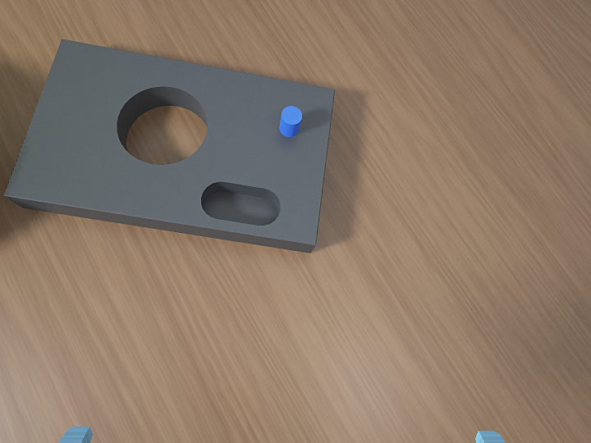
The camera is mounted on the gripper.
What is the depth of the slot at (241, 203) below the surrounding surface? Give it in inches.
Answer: 0.6 inches
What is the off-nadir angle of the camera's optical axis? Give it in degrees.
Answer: 18 deg
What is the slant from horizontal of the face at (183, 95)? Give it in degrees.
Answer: 89 deg
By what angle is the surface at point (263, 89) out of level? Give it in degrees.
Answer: 0 deg
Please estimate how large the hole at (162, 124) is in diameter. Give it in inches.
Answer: 1.9 inches
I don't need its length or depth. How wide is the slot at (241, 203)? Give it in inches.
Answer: 0.8 inches
